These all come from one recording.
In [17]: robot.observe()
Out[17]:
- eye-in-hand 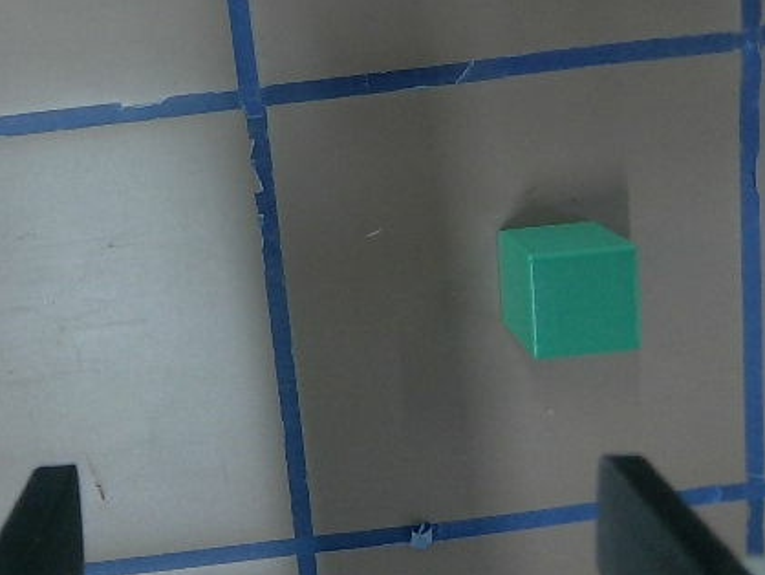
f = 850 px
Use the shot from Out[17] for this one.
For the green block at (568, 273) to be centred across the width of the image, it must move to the left.
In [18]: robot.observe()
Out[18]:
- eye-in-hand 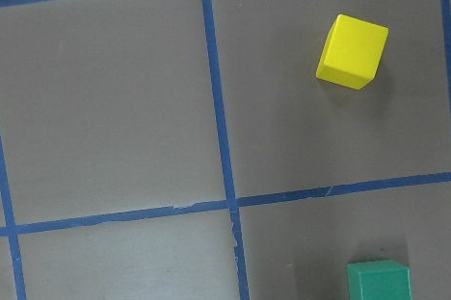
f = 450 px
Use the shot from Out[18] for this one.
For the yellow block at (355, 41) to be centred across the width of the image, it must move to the left.
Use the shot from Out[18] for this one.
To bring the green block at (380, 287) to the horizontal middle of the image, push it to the left.
